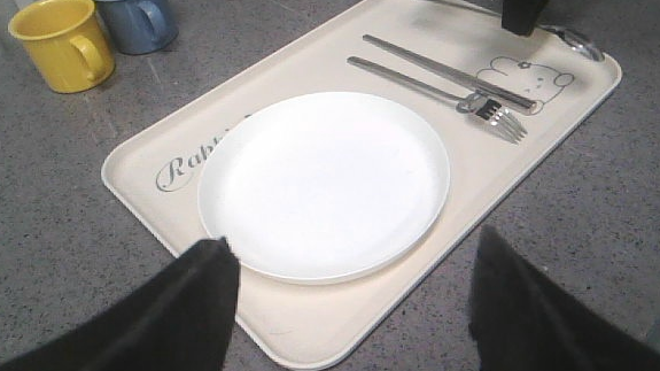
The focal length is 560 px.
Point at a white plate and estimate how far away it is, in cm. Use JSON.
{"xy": [326, 183], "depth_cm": 42.6}
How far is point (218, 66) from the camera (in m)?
0.560
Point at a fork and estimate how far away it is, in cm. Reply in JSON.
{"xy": [505, 125], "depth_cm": 45.6}
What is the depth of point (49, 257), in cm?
40.7
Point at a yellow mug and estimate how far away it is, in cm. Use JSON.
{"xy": [59, 32], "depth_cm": 49.9}
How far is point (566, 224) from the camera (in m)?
0.388
